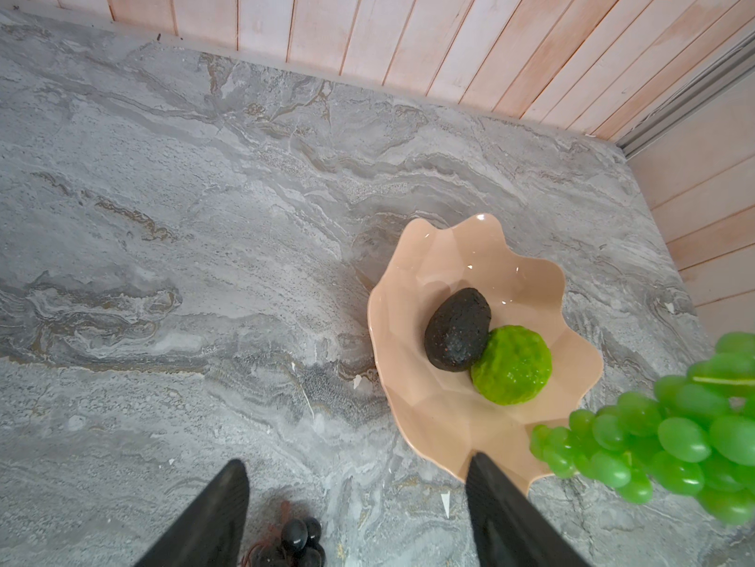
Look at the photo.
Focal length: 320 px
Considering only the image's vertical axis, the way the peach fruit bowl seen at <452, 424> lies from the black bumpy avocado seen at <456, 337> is down.
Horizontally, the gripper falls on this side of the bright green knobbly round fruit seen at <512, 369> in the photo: left
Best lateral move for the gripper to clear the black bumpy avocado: left.
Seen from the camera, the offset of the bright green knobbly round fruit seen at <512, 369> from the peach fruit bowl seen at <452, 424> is 1.9 inches to the right, 2.0 inches up and 0.6 inches back.
